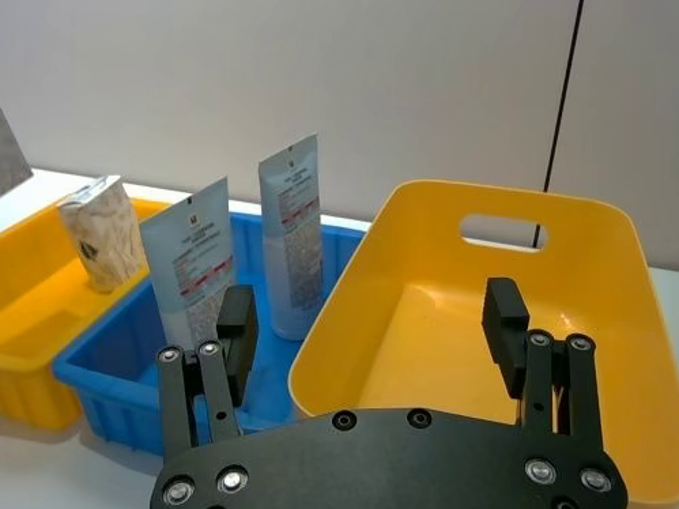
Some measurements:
Question: Tell me the distance between the camera and point (121, 199). Answer in cm. Round it. Leave out the unit.
Answer: 49

Question: Tell me the distance between the camera and point (524, 353). Answer in cm. Round it. Leave out the unit.
Answer: 15

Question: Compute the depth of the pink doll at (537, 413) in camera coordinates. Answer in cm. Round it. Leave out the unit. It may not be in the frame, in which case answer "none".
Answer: none

Question: I want to know how far the large yellow bin at (573, 281) is from the camera. Answer in cm. Round it. Leave out the unit. It may not be in the frame, in which case answer "none".
Answer: 45

